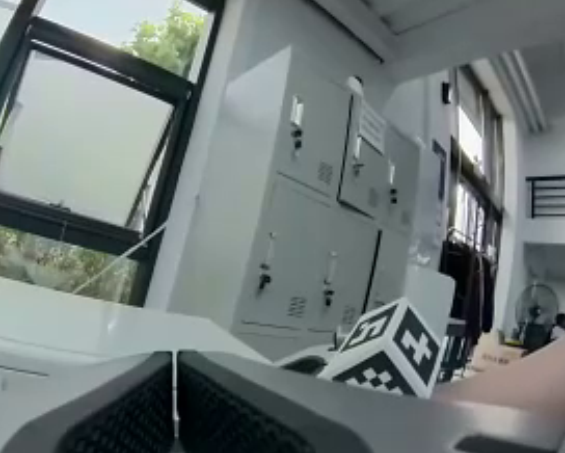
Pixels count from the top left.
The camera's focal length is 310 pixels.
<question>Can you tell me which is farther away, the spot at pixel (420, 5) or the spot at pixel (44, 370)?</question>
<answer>spot at pixel (420, 5)</answer>
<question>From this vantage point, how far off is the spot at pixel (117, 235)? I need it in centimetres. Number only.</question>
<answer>127</answer>
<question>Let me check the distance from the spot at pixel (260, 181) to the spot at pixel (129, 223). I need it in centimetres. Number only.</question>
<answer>93</answer>
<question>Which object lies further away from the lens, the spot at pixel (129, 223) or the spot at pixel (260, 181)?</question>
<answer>spot at pixel (129, 223)</answer>
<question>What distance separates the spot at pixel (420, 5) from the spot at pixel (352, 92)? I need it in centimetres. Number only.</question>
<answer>137</answer>
